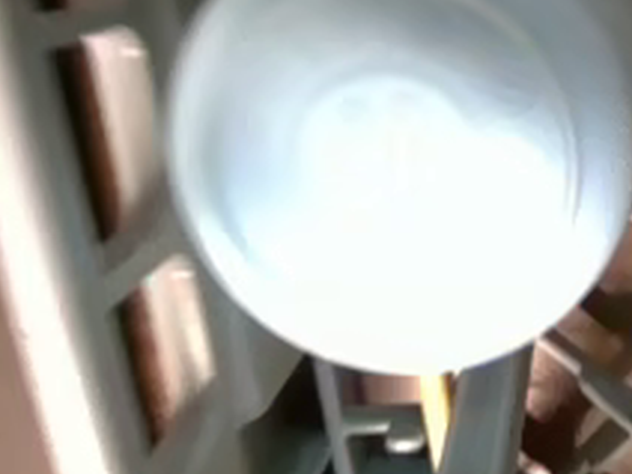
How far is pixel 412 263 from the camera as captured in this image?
0.114 metres

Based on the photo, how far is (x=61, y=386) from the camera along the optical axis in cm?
14.4

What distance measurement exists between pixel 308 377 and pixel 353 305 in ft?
0.428

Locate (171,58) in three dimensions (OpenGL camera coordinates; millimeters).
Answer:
(-24, 31, -170)

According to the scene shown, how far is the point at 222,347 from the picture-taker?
182 mm

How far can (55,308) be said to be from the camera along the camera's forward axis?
0.460 ft

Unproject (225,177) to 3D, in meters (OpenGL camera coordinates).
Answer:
(-0.010, 0.007, -0.117)

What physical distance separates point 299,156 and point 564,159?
1.20 inches

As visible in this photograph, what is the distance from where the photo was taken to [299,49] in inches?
4.30

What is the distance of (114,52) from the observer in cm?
15.9

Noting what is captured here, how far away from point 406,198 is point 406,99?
0.011 metres

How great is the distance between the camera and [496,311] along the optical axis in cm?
11.3

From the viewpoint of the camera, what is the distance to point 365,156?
0.364 feet

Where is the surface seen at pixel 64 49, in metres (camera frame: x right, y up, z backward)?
(-0.036, 0.028, -0.145)

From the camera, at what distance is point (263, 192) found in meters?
0.116

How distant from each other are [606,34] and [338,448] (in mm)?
148
